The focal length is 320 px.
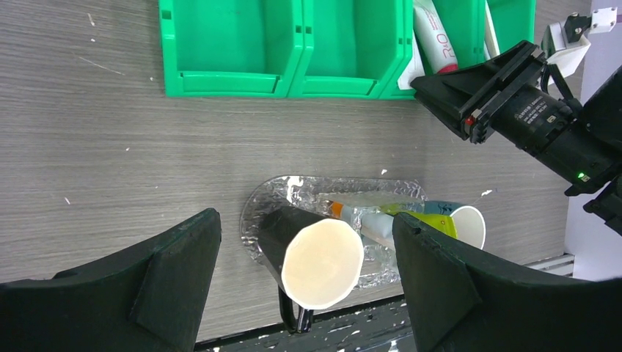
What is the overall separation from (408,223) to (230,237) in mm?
274

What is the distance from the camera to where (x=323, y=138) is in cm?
40.2

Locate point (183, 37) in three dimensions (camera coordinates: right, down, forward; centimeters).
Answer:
(-12.9, -14.3, 31.8)

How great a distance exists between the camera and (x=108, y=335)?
0.067 m

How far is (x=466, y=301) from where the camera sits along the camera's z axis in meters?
0.080

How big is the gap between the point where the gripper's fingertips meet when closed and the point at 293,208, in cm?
18.2

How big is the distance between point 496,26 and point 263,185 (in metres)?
0.431

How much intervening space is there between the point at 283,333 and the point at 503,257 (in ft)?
1.472

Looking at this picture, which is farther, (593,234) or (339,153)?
(593,234)

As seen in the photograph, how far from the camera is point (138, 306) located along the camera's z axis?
7.8 cm

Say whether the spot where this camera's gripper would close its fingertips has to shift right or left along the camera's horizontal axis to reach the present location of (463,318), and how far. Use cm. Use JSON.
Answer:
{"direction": "right", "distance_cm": 4.2}

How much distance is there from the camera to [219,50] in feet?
1.099

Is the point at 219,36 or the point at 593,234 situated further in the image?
the point at 593,234

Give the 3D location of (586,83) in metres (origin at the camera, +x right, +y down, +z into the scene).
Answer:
(0.582, -0.200, 0.662)

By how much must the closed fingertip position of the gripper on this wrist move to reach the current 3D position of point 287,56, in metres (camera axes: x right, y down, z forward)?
(-0.019, -0.135, 0.154)

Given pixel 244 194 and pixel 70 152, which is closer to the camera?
pixel 70 152

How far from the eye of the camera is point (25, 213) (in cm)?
27.8

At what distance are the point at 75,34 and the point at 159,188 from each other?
156 mm

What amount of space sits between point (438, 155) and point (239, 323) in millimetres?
372

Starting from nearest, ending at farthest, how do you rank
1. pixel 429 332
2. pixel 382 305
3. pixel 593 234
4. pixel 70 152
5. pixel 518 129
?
1. pixel 429 332
2. pixel 70 152
3. pixel 518 129
4. pixel 382 305
5. pixel 593 234

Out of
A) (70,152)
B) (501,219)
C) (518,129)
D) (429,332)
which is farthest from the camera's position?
(501,219)

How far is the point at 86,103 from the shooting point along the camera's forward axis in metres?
0.290

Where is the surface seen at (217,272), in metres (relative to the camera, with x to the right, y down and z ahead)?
(-0.106, 0.107, 0.360)

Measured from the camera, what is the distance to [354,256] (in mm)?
301

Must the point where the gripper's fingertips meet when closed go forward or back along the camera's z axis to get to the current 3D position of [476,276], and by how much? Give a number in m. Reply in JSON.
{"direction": "back", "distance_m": 0.074}

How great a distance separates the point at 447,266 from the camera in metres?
0.090

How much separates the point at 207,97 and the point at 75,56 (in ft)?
0.389
